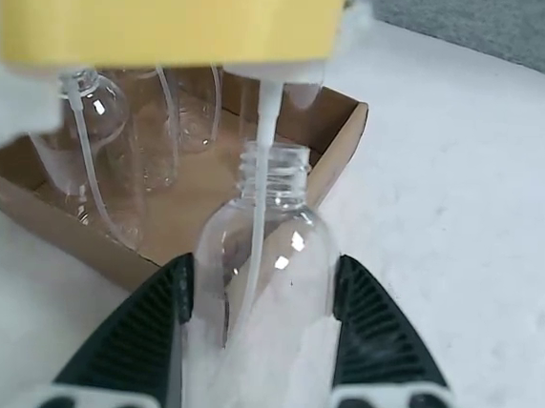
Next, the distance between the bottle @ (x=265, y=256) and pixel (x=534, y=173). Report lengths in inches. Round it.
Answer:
11 in
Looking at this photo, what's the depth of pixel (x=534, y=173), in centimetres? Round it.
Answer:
31 cm
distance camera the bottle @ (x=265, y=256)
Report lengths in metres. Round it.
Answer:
0.12 m
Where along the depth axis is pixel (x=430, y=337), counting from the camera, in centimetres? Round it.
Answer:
22 cm
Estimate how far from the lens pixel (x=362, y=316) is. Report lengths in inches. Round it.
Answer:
4 in
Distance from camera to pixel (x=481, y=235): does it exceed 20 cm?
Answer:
yep
